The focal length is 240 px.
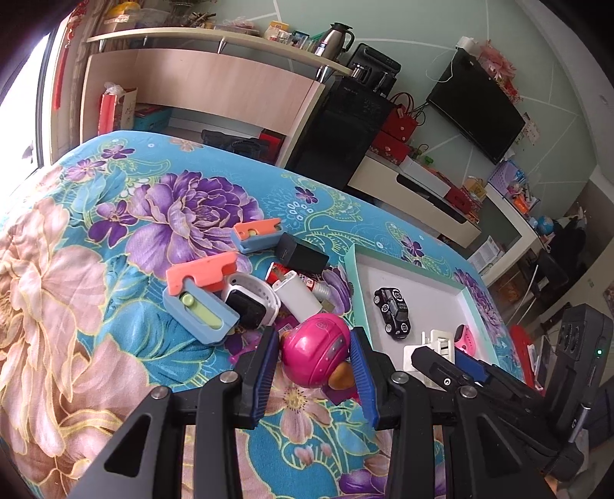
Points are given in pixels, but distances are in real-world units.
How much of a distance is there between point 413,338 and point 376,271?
0.385ft

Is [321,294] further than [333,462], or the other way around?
[321,294]

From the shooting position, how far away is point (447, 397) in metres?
0.069

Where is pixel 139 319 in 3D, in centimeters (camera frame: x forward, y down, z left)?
(16.1, 4.2, 14.9)

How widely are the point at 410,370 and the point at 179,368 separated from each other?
186 mm

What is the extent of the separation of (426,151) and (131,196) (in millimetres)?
1921

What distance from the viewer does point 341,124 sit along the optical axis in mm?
1087

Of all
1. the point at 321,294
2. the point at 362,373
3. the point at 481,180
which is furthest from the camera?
the point at 481,180

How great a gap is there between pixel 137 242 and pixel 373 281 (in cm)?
31.5

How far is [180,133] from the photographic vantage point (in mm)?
1236

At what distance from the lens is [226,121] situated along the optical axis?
1298 millimetres

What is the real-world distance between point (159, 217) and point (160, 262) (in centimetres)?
7.4

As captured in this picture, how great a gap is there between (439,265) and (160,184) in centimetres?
56.0

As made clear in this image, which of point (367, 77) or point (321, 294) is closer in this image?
point (321, 294)

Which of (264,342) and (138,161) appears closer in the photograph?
(264,342)

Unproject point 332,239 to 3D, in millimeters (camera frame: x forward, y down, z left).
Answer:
(362, -49, -32)

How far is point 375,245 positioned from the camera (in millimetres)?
408

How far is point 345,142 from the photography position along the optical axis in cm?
116.6

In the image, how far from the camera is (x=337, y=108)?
1.020 meters

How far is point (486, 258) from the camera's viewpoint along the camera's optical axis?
1.560 meters

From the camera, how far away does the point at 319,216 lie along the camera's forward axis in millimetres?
380

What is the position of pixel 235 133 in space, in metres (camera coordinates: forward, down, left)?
(1.370, -0.947, 0.525)

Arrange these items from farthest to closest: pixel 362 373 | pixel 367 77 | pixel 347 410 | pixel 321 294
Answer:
pixel 367 77
pixel 321 294
pixel 347 410
pixel 362 373
